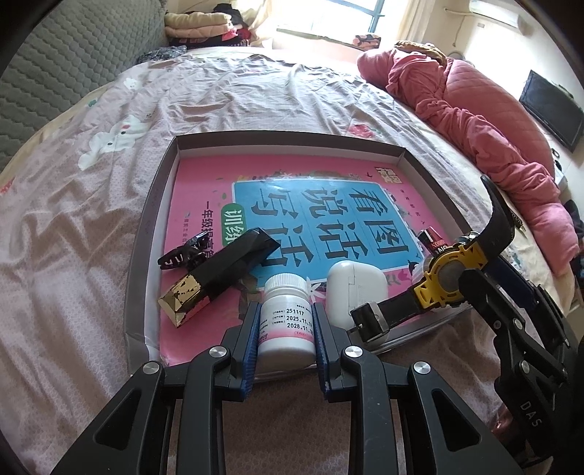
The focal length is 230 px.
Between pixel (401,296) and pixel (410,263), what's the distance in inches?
2.5 in
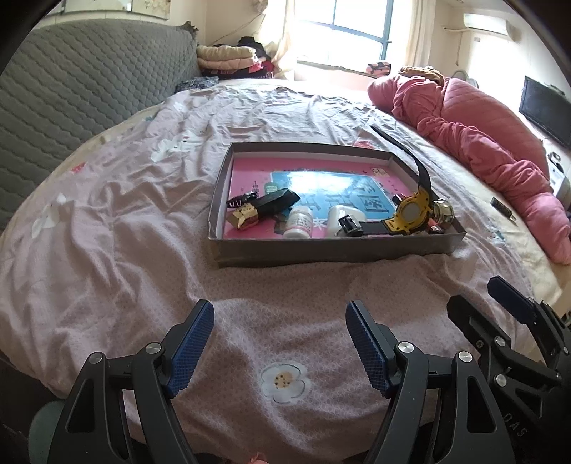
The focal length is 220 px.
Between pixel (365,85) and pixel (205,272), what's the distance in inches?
124.9 in
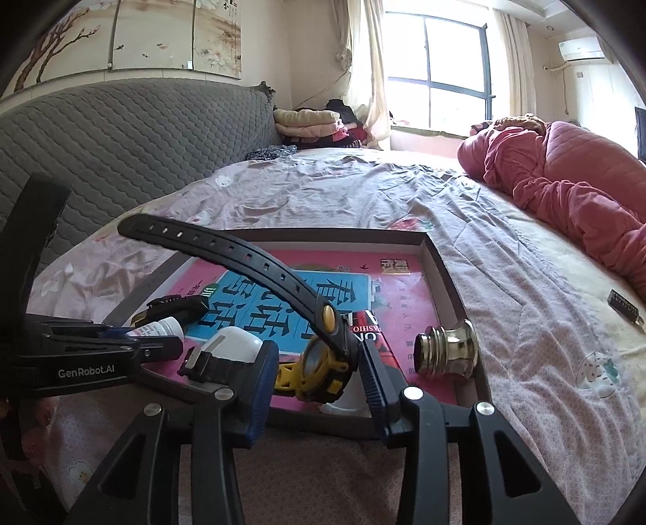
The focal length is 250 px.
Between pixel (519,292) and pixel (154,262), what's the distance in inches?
19.8 in
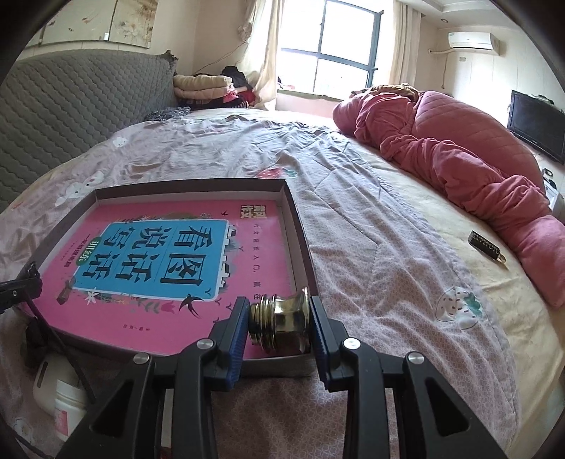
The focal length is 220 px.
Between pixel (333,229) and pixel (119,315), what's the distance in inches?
9.5 in
